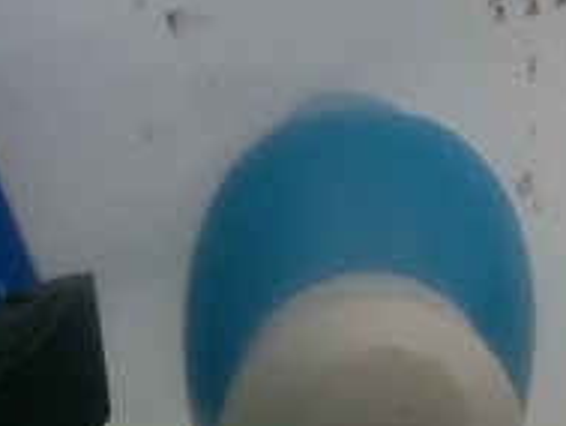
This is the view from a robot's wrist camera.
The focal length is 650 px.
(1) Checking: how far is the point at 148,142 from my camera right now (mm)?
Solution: 253 mm
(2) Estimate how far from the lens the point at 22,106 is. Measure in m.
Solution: 0.254 m
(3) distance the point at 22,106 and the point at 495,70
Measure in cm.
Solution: 17.7 cm
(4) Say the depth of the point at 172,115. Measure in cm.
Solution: 25.1 cm
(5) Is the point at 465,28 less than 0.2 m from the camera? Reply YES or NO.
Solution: NO
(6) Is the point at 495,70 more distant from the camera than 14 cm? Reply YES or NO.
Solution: YES
